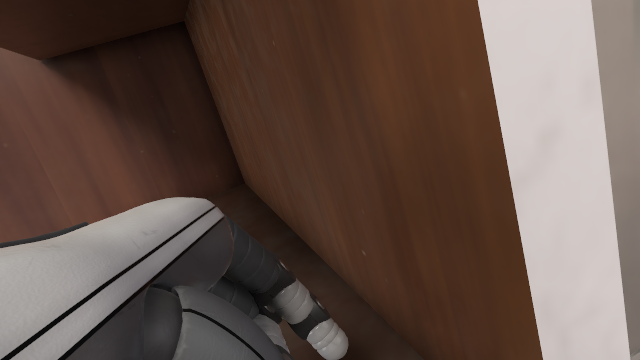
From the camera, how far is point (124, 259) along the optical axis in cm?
8.0

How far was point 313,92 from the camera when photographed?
23.1cm

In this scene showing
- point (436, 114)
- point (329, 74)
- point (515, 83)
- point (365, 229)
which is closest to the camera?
point (515, 83)

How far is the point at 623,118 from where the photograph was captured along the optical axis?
3.440 feet

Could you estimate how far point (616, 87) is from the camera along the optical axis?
3.351 ft

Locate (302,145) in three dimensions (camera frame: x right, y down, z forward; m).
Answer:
(-0.012, -0.024, 0.293)

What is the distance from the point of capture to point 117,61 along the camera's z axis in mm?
627

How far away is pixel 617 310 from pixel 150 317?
0.472 feet

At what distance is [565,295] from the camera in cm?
12.9

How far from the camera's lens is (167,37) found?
64.4 cm

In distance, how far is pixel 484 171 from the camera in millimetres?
122

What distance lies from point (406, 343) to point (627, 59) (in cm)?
110.9

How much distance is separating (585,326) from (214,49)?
0.453 metres

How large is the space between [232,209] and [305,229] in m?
0.233

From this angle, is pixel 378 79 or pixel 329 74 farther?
pixel 329 74

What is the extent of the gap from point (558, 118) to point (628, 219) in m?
1.264

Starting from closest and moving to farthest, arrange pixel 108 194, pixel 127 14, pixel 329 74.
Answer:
pixel 329 74 < pixel 127 14 < pixel 108 194

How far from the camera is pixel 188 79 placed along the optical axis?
2.182ft

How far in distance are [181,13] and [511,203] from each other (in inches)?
22.70

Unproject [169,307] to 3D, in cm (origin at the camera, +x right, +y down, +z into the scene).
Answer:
(-2.9, 2.4, 8.1)

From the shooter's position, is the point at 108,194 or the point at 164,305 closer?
the point at 164,305

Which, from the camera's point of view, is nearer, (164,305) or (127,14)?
(164,305)

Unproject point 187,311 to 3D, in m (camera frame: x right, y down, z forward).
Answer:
(-0.025, 0.025, 0.081)
